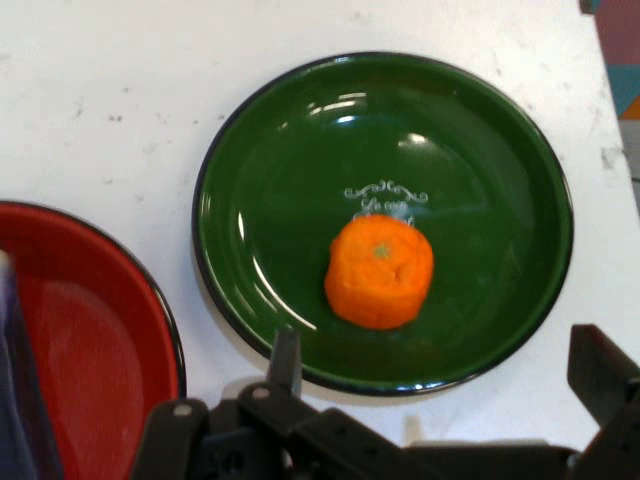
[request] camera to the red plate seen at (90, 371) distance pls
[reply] Roughly 0.35 m from the viewpoint.
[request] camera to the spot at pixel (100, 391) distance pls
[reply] Roughly 0.35 m from the viewpoint.
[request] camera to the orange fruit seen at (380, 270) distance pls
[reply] Roughly 0.33 m from the viewpoint.
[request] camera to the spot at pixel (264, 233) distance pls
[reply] Roughly 0.38 m from the viewpoint.
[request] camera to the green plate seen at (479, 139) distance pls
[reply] Roughly 0.40 m from the viewpoint.
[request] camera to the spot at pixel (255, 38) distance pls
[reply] Roughly 0.45 m from the viewpoint.
